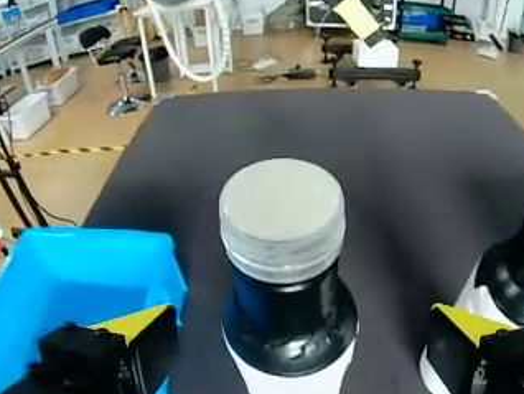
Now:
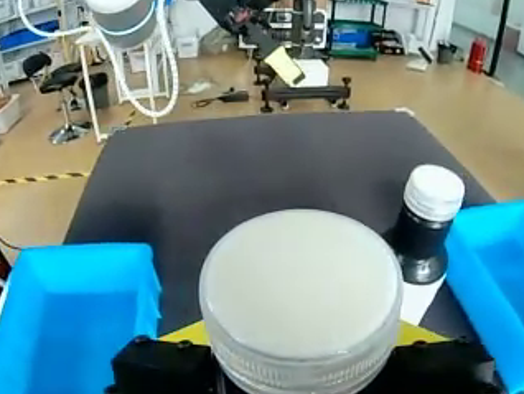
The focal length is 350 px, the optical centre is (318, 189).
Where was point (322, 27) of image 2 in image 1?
[391, 8]
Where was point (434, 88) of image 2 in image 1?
[504, 77]
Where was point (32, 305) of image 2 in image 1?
[32, 291]
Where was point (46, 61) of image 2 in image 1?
[105, 34]
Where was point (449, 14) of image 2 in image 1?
[519, 1]
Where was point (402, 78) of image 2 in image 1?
[473, 65]
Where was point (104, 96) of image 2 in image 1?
[165, 70]
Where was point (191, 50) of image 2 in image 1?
[257, 26]
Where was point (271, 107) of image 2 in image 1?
[337, 86]
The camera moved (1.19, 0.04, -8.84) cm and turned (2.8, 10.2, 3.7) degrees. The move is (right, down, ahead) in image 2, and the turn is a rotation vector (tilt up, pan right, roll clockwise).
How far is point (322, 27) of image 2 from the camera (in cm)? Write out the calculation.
In image 1: (391, 8)
Lens distortion: too large to triangulate
Depth ≈ 348.2 cm
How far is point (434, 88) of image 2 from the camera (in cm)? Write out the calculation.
In image 1: (504, 77)
Lens distortion: too large to triangulate
Depth ≈ 328.7 cm
